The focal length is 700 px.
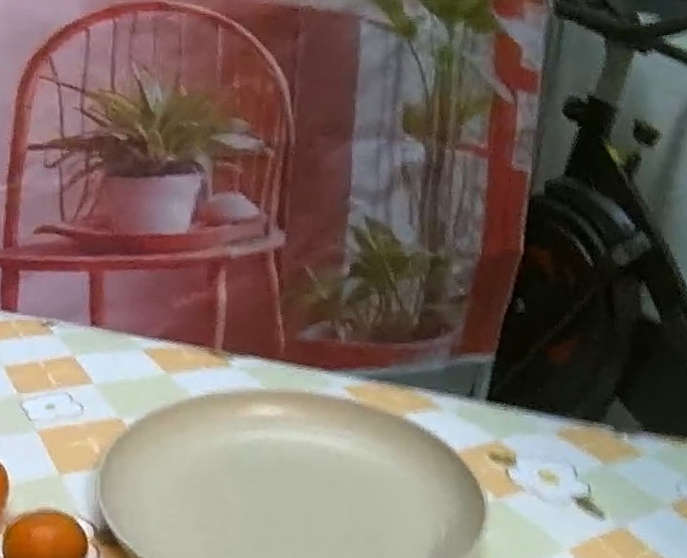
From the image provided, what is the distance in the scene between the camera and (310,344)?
119.8 cm

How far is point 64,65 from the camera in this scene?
86.4cm

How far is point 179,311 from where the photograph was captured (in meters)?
1.051

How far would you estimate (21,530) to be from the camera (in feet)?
0.870

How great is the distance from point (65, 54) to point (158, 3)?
0.480 ft

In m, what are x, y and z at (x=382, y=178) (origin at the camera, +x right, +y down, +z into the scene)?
(0.069, -0.168, 1.180)

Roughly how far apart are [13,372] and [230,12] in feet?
2.207

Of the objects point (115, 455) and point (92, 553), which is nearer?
point (92, 553)

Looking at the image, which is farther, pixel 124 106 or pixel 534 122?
pixel 534 122

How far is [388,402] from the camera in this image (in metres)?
0.508

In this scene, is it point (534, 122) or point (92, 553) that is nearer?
point (92, 553)

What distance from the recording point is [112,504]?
1.005 ft

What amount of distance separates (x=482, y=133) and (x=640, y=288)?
0.401 metres

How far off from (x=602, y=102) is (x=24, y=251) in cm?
106.3

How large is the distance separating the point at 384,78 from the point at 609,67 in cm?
47.5

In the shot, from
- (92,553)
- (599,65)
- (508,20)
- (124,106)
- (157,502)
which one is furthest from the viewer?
(599,65)

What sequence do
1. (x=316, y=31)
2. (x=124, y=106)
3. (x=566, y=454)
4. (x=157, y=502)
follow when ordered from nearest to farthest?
(x=157, y=502) < (x=566, y=454) < (x=124, y=106) < (x=316, y=31)

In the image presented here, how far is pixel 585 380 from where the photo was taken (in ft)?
4.425

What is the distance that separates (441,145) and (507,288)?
0.330 metres

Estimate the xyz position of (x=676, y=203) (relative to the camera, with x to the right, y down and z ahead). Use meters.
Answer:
(0.745, -0.205, 1.458)

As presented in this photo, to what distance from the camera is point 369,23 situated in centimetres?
108.6

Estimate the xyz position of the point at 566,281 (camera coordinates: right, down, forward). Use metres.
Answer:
(0.442, -0.014, 1.366)

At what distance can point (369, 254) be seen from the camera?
1.208m
